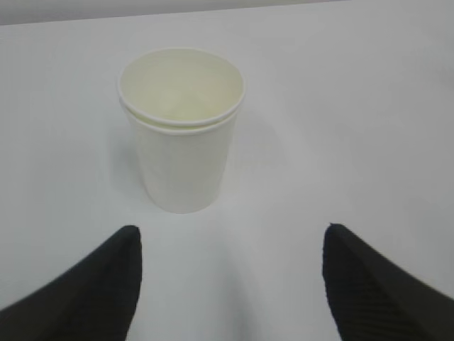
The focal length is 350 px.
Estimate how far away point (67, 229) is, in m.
0.213
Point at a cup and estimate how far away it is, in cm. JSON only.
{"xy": [181, 95], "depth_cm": 21.8}
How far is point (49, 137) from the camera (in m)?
0.269
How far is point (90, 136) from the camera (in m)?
0.274
